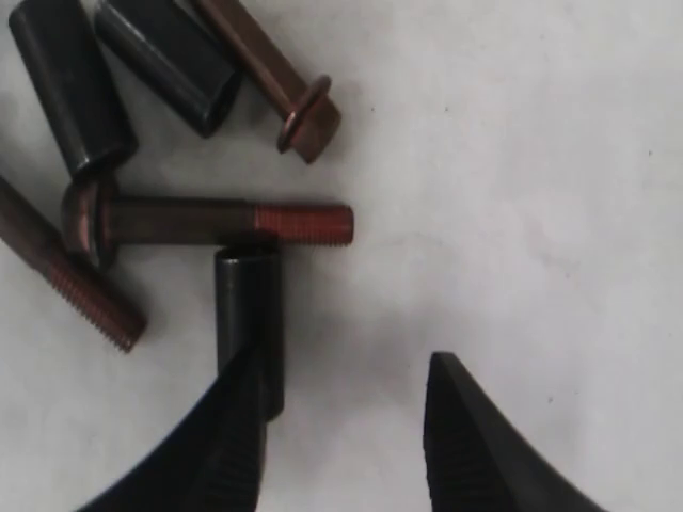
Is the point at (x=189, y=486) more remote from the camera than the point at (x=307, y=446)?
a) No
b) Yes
a
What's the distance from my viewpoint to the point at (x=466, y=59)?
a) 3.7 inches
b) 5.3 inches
b
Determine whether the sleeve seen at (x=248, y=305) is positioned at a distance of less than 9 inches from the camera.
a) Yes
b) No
a
